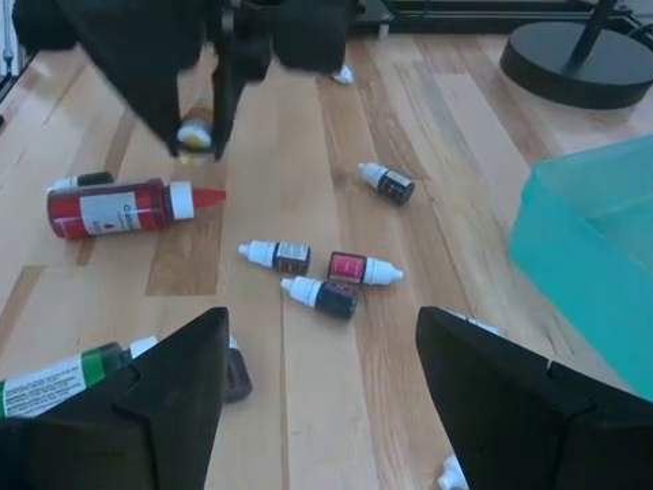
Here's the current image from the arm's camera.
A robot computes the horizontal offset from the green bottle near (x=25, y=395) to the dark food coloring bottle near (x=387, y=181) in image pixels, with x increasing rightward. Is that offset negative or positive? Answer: positive
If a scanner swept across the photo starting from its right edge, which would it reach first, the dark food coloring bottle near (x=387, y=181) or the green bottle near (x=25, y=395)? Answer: the dark food coloring bottle
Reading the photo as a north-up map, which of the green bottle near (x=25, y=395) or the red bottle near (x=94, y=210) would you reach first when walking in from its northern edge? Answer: the red bottle
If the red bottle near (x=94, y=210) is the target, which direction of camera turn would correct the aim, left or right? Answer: left
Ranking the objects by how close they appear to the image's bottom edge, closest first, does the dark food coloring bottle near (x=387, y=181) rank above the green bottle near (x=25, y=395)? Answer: no
